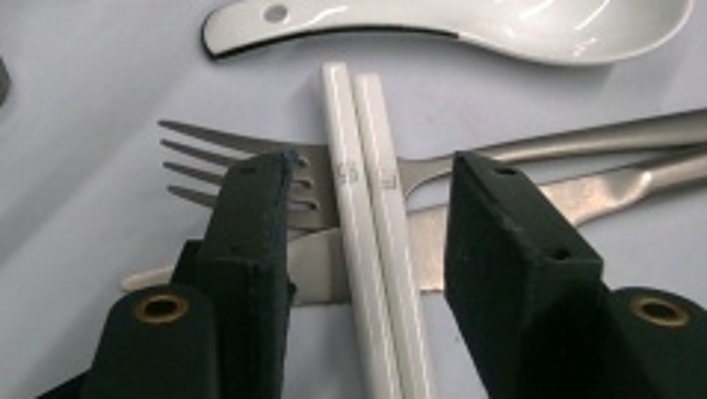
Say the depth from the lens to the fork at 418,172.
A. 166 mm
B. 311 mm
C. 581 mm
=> A.
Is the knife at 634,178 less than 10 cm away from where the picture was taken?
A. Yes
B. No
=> B.
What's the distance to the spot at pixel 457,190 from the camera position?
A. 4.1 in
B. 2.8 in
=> A.
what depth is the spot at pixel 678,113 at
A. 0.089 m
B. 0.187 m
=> B.
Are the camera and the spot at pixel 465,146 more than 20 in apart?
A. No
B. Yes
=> A.
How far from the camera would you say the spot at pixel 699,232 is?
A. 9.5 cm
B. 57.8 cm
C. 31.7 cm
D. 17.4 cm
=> D.
